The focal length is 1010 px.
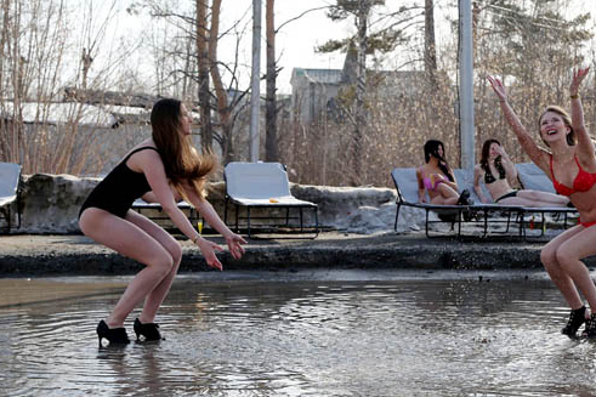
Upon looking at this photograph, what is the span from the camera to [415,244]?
465 inches

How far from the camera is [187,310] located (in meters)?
7.75

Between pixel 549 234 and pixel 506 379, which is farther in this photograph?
pixel 549 234

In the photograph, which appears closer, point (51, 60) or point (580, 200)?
point (580, 200)

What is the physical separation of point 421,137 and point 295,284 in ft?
39.7

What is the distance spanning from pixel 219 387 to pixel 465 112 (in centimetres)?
1232

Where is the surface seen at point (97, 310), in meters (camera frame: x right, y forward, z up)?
(-1.52, 7.79, -0.85)

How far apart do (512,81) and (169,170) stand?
54.1 feet

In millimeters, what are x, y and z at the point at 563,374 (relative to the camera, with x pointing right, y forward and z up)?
(1362, 5123, -903)

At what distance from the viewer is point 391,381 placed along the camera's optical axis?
4.98 metres

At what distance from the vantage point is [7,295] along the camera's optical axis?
867 cm

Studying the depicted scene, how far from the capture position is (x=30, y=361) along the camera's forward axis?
5585 millimetres

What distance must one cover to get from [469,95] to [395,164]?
190 inches

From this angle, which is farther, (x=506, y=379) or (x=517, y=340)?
(x=517, y=340)

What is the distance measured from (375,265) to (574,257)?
4644mm

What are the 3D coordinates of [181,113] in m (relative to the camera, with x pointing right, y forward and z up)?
(-0.70, 6.11, 0.51)

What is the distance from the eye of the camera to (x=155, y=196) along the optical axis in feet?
19.9

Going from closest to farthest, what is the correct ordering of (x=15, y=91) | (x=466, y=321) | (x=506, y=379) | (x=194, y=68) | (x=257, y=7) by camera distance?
(x=506, y=379), (x=466, y=321), (x=15, y=91), (x=257, y=7), (x=194, y=68)

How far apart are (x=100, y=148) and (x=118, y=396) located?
14.7 meters

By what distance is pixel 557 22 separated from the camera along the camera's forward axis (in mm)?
24873

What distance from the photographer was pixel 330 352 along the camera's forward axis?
5.84 m

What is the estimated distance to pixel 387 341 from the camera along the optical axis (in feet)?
20.4

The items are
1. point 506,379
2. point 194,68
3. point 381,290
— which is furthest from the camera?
point 194,68
